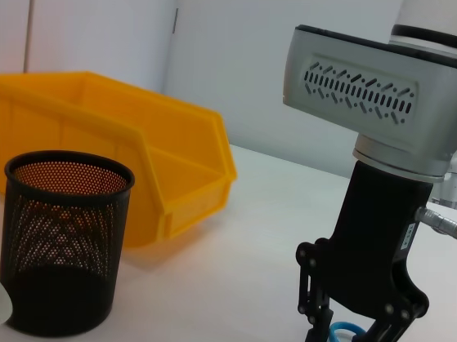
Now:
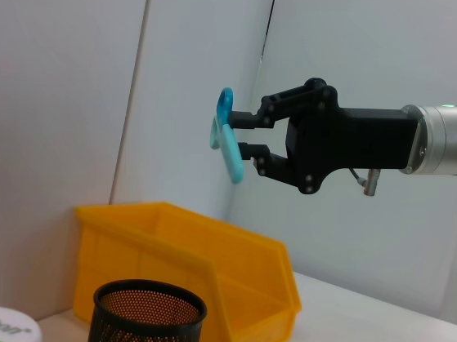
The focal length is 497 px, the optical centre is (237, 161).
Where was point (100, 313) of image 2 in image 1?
[13, 185]
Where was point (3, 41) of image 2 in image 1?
out of view
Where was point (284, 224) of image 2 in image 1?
[221, 97]
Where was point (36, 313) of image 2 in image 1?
out of view
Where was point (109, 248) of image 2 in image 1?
[27, 119]
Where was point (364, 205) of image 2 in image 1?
hidden
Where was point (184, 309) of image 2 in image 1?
[109, 179]
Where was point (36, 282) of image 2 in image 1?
out of view
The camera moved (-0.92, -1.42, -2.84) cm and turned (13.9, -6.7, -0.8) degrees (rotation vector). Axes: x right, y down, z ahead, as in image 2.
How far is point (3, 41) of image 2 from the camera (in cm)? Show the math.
In image 1: out of view, so can't triangulate
Depth by eye: about 40.8 cm
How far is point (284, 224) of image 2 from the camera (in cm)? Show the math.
In image 1: (221, 97)
Lens distortion: small
Without the rotation = (221, 97) rotated by (-13.9, 6.7, 0.8) degrees = (280, 218)
Parallax in y = 218 - 224 = -6 px, too small to triangulate
Depth by eye: about 90.6 cm
